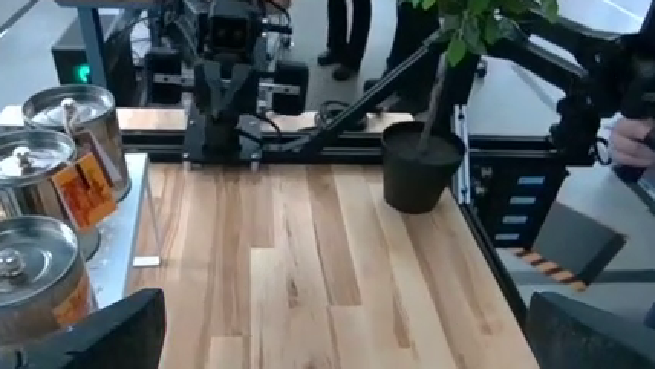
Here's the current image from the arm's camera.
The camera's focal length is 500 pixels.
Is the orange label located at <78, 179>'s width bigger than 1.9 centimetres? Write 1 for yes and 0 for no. 1
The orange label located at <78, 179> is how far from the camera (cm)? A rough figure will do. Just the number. 36
